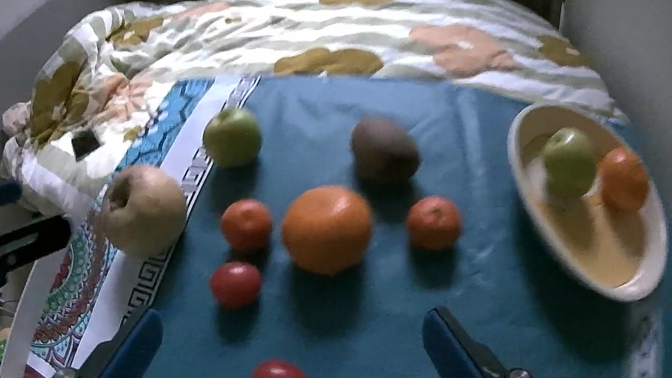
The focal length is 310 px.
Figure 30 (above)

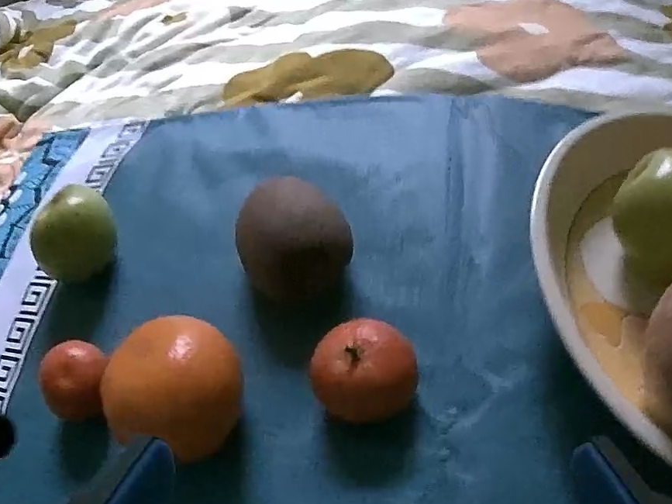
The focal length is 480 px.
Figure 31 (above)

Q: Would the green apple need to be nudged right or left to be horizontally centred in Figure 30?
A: right
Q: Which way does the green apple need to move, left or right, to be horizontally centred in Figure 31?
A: left
